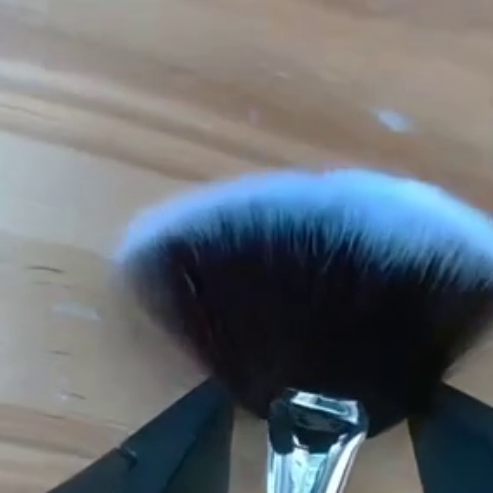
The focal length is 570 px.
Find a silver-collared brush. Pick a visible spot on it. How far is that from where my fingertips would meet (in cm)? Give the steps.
Where the fingertips would meet: at (334, 397), depth ~ 10.9 cm
Silver-collared brush: at (327, 280), depth ~ 8.7 cm
Ahead = object depth - fingertip depth = 8.7 - 10.9 = -2.2 cm
Right of the fingertips ~ -0.3 cm
Down from the fingertips ~ -2.2 cm
Total distance = sqrt(ahead**2 + right**2 + down**2) = sqrt((-2.2)**2 + (-0.3)**2 + (-2.2)**2) = 3.1 cm
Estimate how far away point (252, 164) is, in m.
0.092
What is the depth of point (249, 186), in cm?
9.1
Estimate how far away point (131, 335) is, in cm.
9.8
